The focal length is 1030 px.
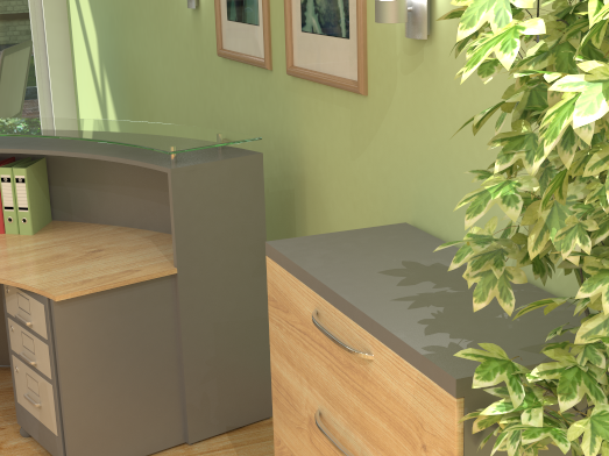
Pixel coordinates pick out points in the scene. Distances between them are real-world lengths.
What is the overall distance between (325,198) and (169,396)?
939mm

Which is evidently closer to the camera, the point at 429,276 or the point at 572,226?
the point at 572,226

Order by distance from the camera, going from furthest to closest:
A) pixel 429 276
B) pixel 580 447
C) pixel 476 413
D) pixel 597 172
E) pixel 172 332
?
1. pixel 172 332
2. pixel 429 276
3. pixel 476 413
4. pixel 580 447
5. pixel 597 172

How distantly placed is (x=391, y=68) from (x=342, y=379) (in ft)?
3.54

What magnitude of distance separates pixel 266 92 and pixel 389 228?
1.37m

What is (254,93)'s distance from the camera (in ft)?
14.6

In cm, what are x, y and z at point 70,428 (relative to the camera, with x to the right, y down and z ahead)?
(-82, 71, 359)

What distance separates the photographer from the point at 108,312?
360 cm

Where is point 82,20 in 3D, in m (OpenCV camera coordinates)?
(-1.78, -1.66, 8.21)

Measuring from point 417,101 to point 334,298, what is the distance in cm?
78

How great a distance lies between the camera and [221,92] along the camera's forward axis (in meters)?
4.90

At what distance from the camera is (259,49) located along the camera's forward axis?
170 inches

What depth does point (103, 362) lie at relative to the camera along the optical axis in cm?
362

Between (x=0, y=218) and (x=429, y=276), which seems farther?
(x=0, y=218)

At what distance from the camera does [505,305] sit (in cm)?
186

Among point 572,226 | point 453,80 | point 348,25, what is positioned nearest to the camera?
point 572,226

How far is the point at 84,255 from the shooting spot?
391 centimetres

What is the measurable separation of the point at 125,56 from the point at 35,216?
2827 millimetres

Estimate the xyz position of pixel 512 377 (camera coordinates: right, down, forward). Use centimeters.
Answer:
(35, 26, 177)

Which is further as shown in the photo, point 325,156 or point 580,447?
point 325,156

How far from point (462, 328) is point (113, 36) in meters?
5.33

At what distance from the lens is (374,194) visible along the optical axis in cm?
344

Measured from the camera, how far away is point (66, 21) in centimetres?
886
